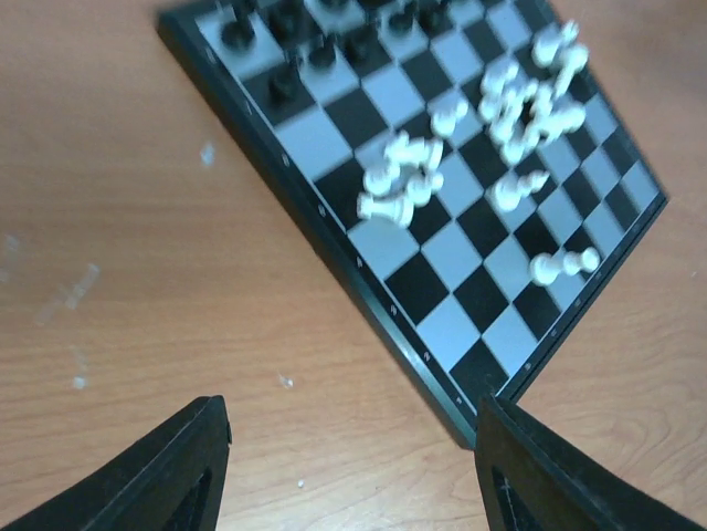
Prompt: With the point at column 664, row 381 as zero, what's the depth of the point at column 683, row 125? Answer in a sentence.
Response: The extra depth of the point at column 683, row 125 over the point at column 664, row 381 is 76 mm.

Prompt: Now find how far the point at column 586, row 184 is from the point at column 502, row 423. Answer in a sentence.
Response: The real-world distance between the point at column 502, row 423 and the point at column 586, row 184 is approximately 291 mm.

Prompt: What depth would a depth sensor at the camera report for the point at column 209, row 508? Answer in a sentence.
Response: The camera's distance to the point at column 209, row 508 comes out to 83 mm.

Prompt: Need depth of the point at column 252, row 154 from the camera. Answer in a sentence.
Response: As far as I can tell, the point at column 252, row 154 is 221 mm from the camera.

Prompt: Please report the distance between the lens and the point at column 233, row 86. Answer in a sentence.
Response: Seen from the camera, the point at column 233, row 86 lies at a depth of 216 mm.

